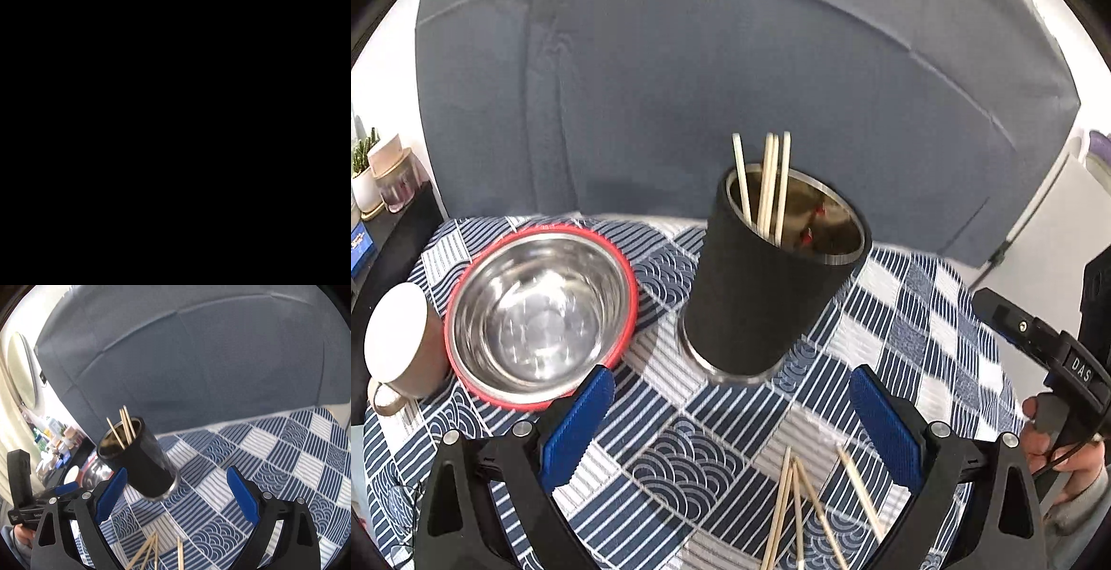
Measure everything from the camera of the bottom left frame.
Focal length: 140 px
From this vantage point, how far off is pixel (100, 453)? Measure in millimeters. 213 mm
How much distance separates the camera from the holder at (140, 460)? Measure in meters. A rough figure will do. 0.21 m
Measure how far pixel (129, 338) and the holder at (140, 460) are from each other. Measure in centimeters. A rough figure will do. 27 cm
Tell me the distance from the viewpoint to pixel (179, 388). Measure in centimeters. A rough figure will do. 32 cm
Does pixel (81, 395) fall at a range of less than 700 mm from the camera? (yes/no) yes
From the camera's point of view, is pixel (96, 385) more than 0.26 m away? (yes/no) yes
